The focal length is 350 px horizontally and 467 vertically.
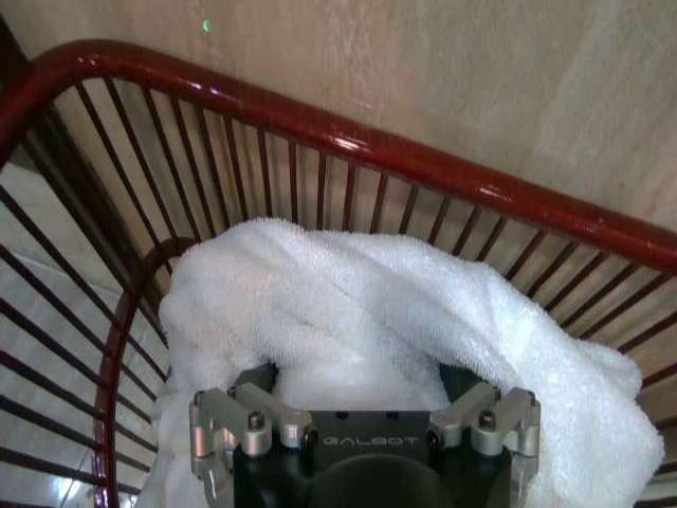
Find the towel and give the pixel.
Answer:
[349,306]

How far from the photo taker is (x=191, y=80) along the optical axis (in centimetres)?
19.9

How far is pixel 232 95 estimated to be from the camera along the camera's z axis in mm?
200
